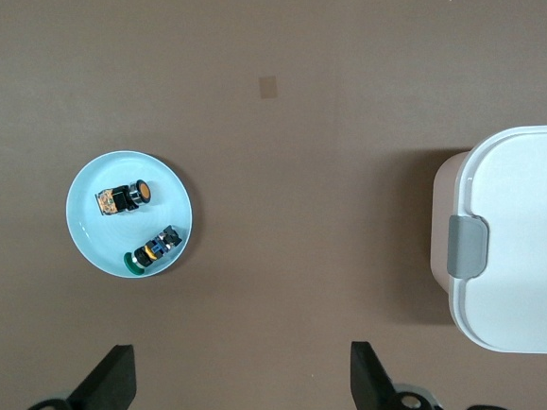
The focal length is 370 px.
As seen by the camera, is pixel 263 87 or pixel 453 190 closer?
pixel 453 190

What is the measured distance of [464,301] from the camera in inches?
14.73

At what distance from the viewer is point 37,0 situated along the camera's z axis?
0.50 m

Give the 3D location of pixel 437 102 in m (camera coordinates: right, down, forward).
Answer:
(0.222, -0.138, 0.498)

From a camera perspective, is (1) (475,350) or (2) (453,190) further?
(1) (475,350)

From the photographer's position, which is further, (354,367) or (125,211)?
(125,211)

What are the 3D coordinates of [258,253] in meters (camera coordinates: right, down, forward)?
(-0.022, 0.071, 0.533)

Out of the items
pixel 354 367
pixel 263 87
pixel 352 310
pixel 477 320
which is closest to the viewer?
pixel 354 367

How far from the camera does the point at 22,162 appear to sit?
1.743ft

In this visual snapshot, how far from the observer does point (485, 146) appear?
357 mm

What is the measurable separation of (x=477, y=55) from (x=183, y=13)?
39.7cm

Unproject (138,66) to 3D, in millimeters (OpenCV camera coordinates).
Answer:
(-188, -193, 508)

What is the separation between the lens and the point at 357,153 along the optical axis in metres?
0.51

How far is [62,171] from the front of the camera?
1.741 feet

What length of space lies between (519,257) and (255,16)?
42.8cm

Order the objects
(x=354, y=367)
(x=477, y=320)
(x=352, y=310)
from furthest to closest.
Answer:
1. (x=352, y=310)
2. (x=477, y=320)
3. (x=354, y=367)

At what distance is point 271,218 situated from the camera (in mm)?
526

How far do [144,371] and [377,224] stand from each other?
423 mm

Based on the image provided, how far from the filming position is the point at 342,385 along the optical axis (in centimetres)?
55.2

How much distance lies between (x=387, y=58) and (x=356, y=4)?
3.21 inches

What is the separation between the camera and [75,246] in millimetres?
544

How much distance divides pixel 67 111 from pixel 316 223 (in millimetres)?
391

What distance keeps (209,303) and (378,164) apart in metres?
0.32
